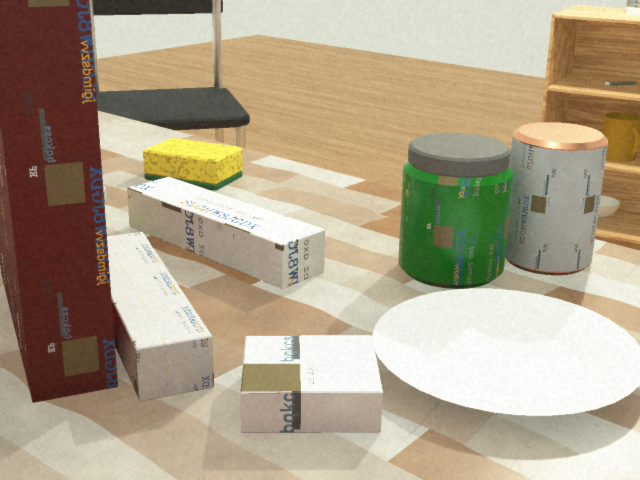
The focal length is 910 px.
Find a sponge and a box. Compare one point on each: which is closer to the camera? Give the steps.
Sponge: pixel (193, 163), depth ≈ 92.1 cm
Box: pixel (310, 385), depth ≈ 51.1 cm
Comparison: 51.1 < 92.1
Closer to the camera: box
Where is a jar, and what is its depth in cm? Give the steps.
Position in the image: (455, 210)
Opposite edges: (401, 206), (508, 215)
Span in pixels = √((508 - 401)² + (215 - 206)²) = 107 px
Actual span ≈ 8.2 cm
Depth = focal length × actual span / span in pixels = 910 × 8.2 / 107 = 69.7 cm
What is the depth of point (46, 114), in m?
0.486
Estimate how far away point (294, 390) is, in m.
0.506
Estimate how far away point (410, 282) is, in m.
0.715
